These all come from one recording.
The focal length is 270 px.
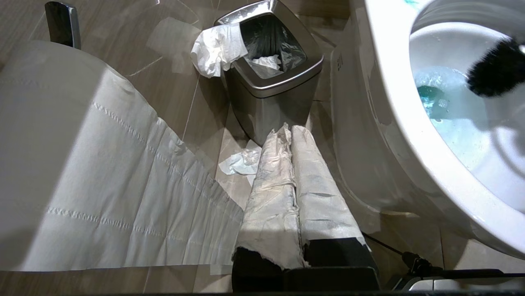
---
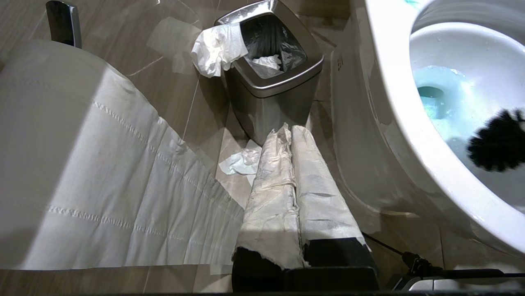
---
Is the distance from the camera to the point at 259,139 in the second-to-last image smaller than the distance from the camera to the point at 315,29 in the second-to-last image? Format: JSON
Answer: {"estimate": true}
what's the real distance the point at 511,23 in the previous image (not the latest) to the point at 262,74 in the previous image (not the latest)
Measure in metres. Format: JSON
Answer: {"estimate_m": 0.451}
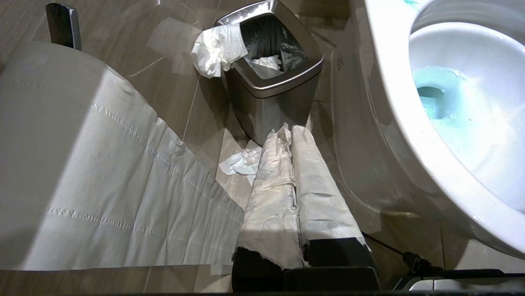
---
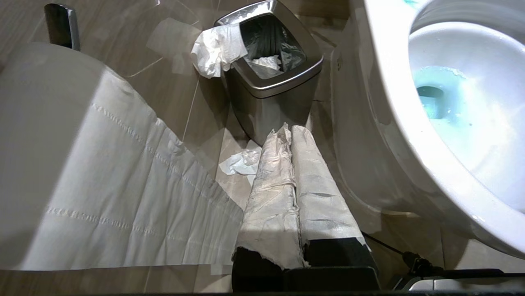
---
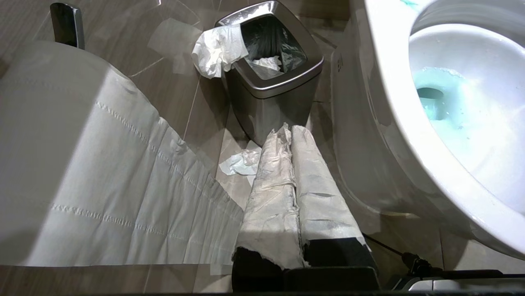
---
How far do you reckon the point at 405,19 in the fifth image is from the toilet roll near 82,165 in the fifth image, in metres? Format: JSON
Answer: {"estimate_m": 0.476}
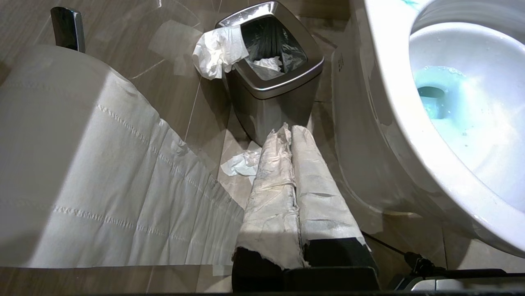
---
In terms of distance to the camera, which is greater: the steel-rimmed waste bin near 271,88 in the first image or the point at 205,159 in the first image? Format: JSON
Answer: {"estimate": "point at 205,159 in the first image"}
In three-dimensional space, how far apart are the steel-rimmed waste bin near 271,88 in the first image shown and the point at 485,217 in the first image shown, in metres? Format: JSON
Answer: {"estimate_m": 0.382}
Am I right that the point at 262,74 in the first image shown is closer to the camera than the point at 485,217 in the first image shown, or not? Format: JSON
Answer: {"estimate": false}
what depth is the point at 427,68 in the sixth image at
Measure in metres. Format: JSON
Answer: {"estimate_m": 0.543}
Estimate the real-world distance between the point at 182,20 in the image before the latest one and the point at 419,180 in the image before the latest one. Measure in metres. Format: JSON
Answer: {"estimate_m": 0.440}
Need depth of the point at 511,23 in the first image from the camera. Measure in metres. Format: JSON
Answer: {"estimate_m": 0.458}
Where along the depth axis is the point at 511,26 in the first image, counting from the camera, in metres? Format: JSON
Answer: {"estimate_m": 0.461}
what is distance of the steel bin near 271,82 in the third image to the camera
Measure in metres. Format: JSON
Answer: {"estimate_m": 0.529}
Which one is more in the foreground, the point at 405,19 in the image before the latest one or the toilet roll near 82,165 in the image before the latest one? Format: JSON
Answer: {"estimate": "toilet roll near 82,165 in the image before the latest one"}
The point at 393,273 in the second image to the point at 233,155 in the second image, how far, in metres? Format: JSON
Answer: {"estimate_m": 0.525}
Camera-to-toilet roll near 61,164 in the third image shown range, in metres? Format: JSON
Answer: {"estimate_m": 0.119}
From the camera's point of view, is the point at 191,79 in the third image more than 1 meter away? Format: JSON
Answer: {"estimate": false}
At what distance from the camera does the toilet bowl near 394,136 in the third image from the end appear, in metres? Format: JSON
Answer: {"estimate_m": 0.351}
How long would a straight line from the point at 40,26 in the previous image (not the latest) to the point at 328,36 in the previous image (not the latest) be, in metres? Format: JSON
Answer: {"estimate_m": 0.923}
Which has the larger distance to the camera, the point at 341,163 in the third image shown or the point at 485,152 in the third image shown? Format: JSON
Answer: {"estimate": "point at 341,163 in the third image shown"}
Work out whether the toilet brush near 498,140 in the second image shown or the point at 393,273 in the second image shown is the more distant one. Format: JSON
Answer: {"estimate": "point at 393,273 in the second image shown"}
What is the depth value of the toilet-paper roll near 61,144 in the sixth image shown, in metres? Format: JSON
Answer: {"estimate_m": 0.121}
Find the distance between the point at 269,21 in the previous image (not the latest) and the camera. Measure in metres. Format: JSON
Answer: {"estimate_m": 0.626}
